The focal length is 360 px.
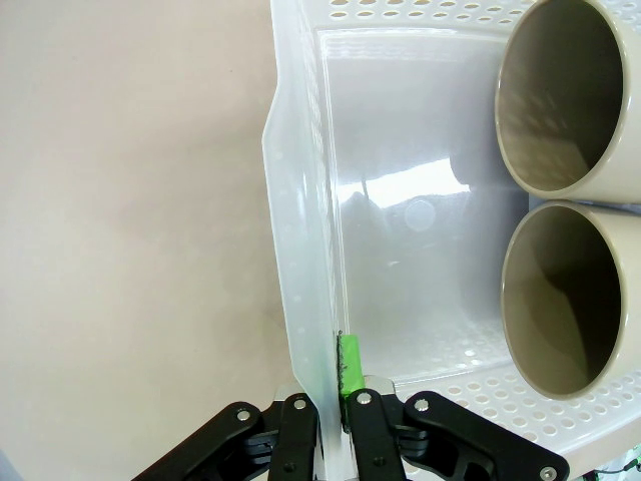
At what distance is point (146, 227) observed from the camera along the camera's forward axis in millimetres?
179

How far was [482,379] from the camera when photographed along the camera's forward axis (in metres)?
0.188

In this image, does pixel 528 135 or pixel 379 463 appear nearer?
pixel 379 463

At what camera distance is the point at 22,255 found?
0.184m

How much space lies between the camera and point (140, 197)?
17.5 centimetres

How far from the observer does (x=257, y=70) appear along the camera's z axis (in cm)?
15.9

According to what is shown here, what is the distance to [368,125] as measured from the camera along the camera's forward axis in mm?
164

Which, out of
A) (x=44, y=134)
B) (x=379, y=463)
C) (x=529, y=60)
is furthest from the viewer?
(x=44, y=134)

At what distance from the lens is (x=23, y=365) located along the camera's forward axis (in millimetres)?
210

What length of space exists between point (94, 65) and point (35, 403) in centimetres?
27.2

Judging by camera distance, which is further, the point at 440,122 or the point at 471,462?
the point at 440,122

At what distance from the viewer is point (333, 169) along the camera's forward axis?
169mm

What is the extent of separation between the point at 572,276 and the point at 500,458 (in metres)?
0.125

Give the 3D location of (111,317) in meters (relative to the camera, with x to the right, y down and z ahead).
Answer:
(-0.127, 0.044, 0.194)

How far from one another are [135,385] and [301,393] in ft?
0.526

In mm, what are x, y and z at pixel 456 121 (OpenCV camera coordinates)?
(67, -61, 163)

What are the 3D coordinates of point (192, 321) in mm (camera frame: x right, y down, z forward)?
(-72, 42, 193)

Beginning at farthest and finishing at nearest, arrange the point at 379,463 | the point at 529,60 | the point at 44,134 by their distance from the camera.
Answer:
the point at 44,134, the point at 529,60, the point at 379,463

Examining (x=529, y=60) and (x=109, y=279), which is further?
(x=109, y=279)

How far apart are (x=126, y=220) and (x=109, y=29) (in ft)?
0.361

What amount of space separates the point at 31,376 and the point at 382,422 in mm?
284

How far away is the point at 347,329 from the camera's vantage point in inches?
7.44

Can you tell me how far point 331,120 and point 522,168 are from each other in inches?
3.55
